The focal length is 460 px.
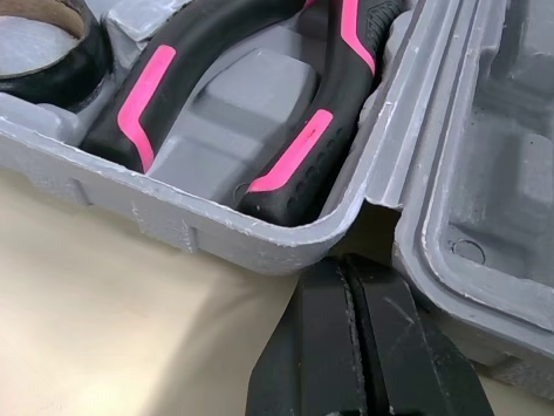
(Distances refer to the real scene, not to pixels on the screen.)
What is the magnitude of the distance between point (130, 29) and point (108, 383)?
0.079 metres

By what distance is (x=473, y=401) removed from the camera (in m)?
0.058

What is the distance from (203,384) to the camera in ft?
0.273

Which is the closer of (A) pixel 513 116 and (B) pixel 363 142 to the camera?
(B) pixel 363 142

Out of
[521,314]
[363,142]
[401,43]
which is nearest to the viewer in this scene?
[521,314]

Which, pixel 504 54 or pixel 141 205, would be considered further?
pixel 504 54

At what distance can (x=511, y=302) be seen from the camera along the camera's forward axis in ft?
0.237

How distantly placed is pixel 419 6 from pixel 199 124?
7.0 centimetres

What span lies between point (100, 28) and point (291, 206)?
0.068 m

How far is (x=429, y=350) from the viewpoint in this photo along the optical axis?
0.210 ft

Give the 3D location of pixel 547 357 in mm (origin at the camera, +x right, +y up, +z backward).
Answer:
(42, -23, -69)

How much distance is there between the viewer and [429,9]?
0.410 ft

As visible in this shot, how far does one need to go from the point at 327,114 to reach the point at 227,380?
56mm

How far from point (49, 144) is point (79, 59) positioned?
0.103ft

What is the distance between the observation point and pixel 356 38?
0.116 metres

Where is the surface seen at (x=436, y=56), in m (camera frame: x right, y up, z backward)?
(0.039, 0.037, -0.112)

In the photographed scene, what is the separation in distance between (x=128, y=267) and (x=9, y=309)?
22 mm

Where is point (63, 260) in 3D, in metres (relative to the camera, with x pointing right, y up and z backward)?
(-0.043, -0.011, -0.094)

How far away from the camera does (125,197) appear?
83 mm

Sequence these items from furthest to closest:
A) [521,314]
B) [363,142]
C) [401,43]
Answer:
[401,43], [363,142], [521,314]

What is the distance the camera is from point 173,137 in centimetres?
11.0

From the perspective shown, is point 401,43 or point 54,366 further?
point 401,43

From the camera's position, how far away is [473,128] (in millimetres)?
123
